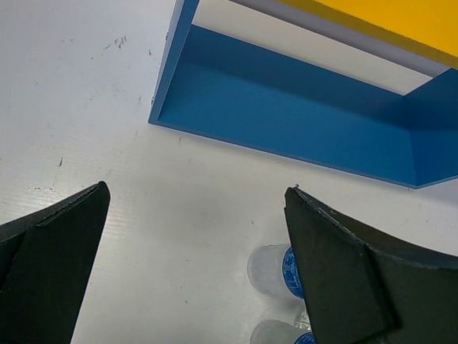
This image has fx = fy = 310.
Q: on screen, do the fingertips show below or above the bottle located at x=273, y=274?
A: above
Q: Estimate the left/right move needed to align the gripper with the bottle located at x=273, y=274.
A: right by 83mm
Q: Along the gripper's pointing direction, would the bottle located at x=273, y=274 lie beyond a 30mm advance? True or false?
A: true
